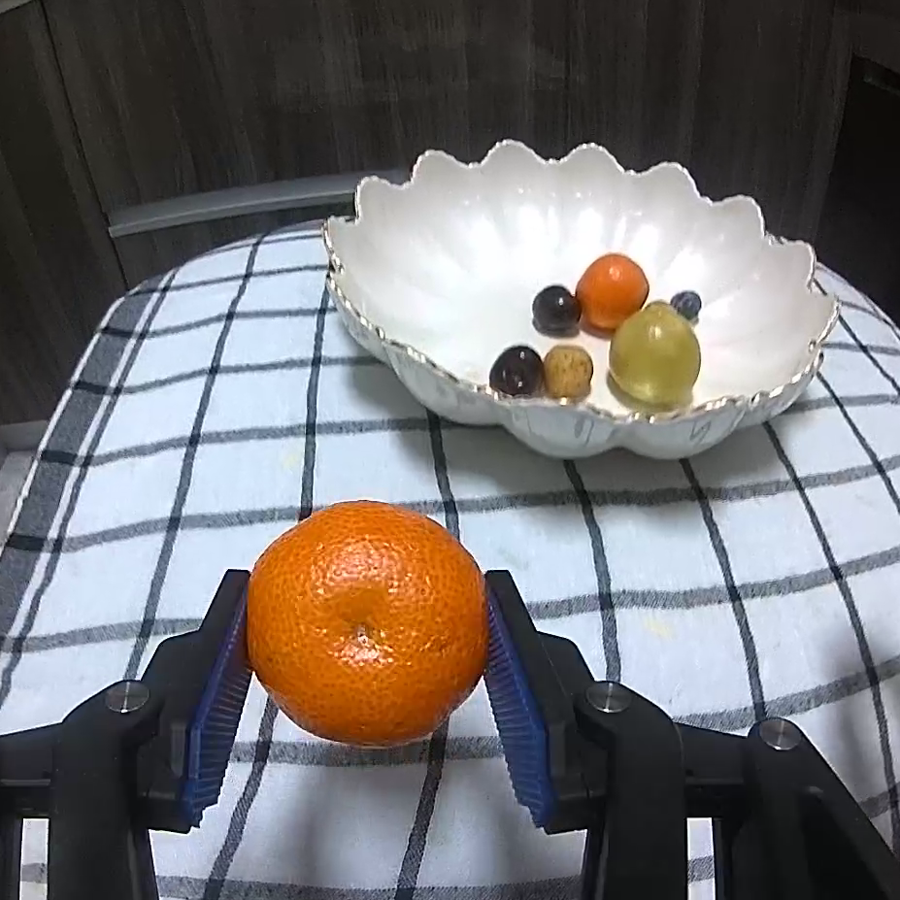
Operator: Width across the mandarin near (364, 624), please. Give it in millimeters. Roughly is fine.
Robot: 42 millimetres
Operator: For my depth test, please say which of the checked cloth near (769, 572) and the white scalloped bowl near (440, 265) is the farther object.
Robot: the white scalloped bowl
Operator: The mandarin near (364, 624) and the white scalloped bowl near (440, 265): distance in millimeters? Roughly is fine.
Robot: 314 millimetres
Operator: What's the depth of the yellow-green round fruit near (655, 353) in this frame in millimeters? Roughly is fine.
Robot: 253 millimetres
